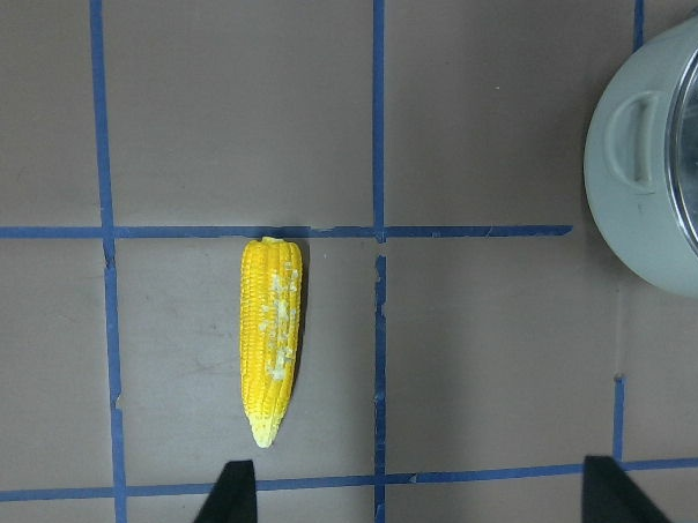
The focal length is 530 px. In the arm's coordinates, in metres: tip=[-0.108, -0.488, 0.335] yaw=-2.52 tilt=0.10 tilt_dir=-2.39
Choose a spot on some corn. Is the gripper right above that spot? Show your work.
Corn: pixel (270, 262)
Where the gripper would land: (351, 306)
Offset right in the image ~ -0.069 m
Offset up in the image ~ 0.046 m
Image right, in the arm's axes = (cos(yaw), sin(yaw)) = (cos(-2.52), sin(-2.52)) = (-0.813, -0.582)
Image up, in the arm's axes = (-sin(yaw), cos(yaw)) = (0.582, -0.813)
Move = offset right * image right + offset up * image up = -0.069 * (-0.813, -0.582) + 0.046 * (0.582, -0.813) = (0.083, 0.003) m
Goal = tip + move = (-0.108, -0.488) + (0.083, 0.003) = (-0.025, -0.485) m
Length of the move = sqrt(0.083**2 + 0.003**2) = 0.083 m
Lined up (within 0.02 m)? 0.083 >= 0.02, so no
